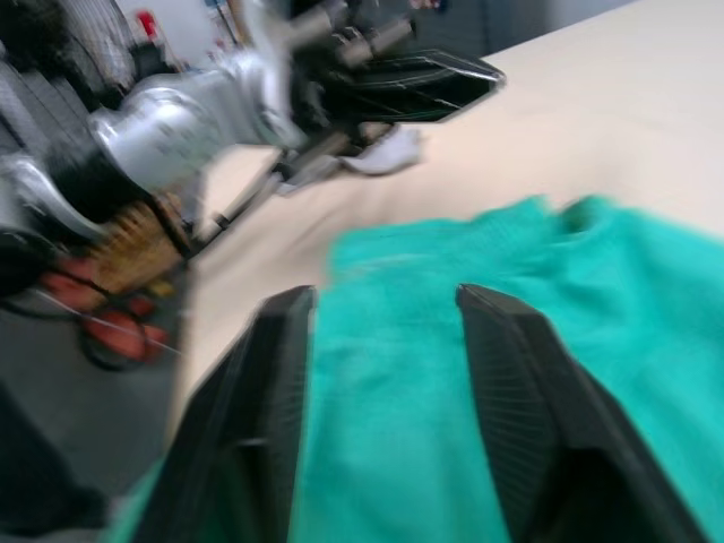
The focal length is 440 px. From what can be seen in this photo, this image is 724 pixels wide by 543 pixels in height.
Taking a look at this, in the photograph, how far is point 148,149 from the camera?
257mm

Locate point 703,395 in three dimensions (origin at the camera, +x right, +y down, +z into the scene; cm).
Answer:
(11.8, 4.4, 15.2)

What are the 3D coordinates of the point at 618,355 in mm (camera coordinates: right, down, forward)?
(98, 34, 170)

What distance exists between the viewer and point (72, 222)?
0.881ft

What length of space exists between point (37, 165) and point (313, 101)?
174mm

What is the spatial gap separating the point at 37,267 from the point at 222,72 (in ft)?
0.54

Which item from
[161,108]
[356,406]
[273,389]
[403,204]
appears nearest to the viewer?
[273,389]

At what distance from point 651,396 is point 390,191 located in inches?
10.90

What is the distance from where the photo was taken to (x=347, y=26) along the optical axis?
0.21m

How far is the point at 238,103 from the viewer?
0.827 feet

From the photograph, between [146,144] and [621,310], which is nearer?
[621,310]

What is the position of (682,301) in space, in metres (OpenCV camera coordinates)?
(0.130, 0.014, 0.178)

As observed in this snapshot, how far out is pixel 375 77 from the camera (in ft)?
0.65

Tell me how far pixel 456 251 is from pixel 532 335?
0.558 ft

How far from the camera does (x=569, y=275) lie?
0.647 ft

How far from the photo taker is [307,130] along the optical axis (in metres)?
0.23

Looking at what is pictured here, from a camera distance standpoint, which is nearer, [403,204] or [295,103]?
[295,103]

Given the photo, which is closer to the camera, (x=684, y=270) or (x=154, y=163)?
(x=684, y=270)

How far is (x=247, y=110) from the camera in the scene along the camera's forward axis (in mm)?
253

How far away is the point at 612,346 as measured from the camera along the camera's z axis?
0.17 m

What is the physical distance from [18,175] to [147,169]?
73 millimetres

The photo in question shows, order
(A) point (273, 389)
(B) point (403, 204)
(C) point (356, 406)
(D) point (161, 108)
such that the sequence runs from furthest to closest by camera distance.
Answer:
(B) point (403, 204), (D) point (161, 108), (C) point (356, 406), (A) point (273, 389)
